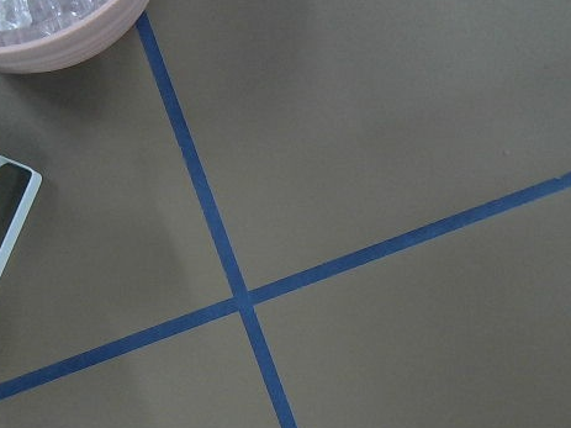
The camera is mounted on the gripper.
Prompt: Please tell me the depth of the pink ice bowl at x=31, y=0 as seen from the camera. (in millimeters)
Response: 343 mm

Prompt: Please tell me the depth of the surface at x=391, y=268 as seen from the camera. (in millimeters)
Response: 391 mm

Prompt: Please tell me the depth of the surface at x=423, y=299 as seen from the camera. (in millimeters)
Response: 388 mm

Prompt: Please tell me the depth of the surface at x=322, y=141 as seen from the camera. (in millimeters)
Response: 403 mm

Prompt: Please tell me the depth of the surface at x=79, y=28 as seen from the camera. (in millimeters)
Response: 315 mm

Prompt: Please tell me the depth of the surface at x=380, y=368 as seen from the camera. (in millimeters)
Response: 379 mm

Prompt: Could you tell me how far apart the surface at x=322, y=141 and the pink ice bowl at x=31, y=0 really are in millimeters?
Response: 200 mm

